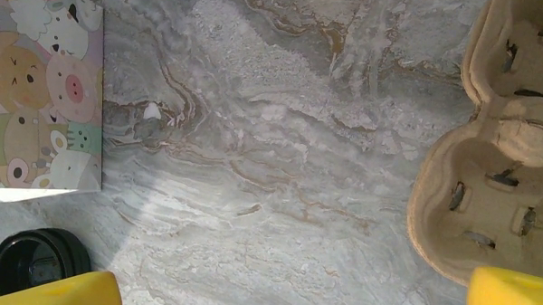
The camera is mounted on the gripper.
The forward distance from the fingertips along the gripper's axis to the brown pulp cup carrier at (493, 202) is 143 mm.
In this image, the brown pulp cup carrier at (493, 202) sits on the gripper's right.
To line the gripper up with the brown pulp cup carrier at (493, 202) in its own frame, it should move 145 mm right and 67 mm down.
